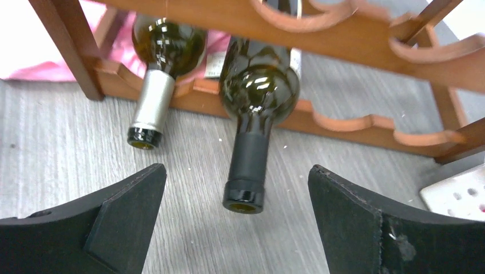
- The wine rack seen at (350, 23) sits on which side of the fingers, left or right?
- right
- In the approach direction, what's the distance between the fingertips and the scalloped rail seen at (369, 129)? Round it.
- 10 cm
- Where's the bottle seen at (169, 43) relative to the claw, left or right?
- left
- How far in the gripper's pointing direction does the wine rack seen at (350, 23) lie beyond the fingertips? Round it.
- 8 cm
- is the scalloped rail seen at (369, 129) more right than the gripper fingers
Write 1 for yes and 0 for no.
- 1
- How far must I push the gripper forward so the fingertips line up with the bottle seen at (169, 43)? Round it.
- 14 cm
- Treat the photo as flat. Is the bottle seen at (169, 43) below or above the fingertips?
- above
